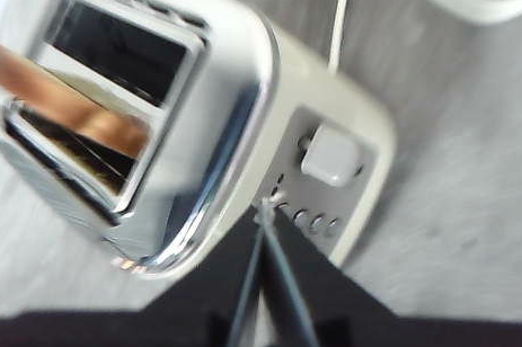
Checking: how far is the lever at (333, 156) from my camera right now? Round it.
=> Around 10 inches.
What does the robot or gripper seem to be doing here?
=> It seems to be working with a toaster that has bread in one slot.
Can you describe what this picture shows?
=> A slightly blurry view from above of a cream and silver appliance on a grey surface, with dark gripper fingers reaching in from the bottom edge.
In this image, is the lever at (333, 156) narrower than 0.6 inches? True or false?
=> False.
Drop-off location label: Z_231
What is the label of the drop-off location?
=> Z_231
